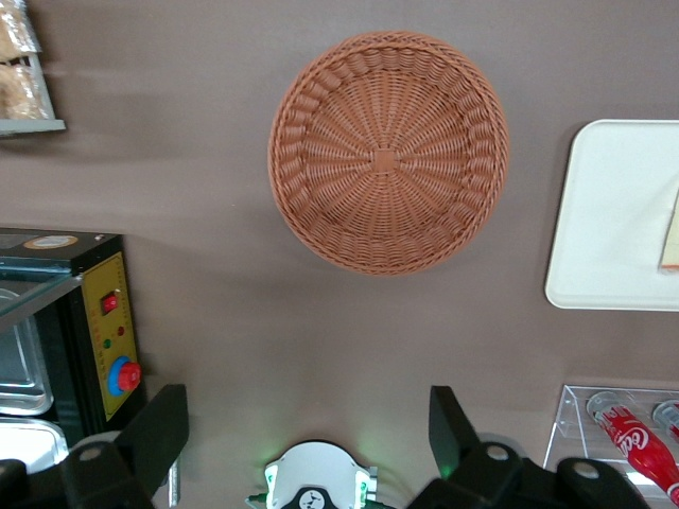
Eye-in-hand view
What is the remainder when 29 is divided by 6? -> The remainder is 5.
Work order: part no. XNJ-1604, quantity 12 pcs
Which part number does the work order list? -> XNJ-1604
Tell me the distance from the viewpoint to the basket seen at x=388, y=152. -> About 54.0 centimeters
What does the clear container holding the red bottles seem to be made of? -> It seems to be made of clear plastic.
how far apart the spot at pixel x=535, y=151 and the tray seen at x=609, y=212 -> About 13.9 centimeters
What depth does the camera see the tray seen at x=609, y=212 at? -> About 56.4 centimeters
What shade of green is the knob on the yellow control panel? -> It's red and blue, not green.
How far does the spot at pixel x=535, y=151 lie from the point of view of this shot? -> About 54.3 centimeters
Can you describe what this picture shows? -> A view from above of a grey surface with a round woven basket, a white tray, a black and yellow appliance, red bottles in a clear container, and dark gripper parts with a white device at the bottom.
